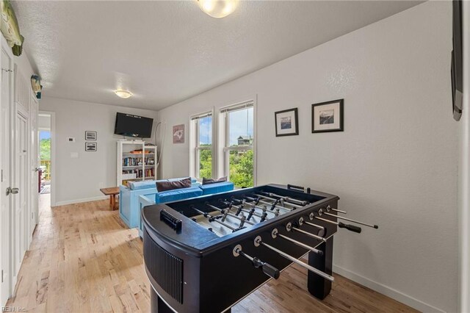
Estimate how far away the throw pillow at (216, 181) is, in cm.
314.6
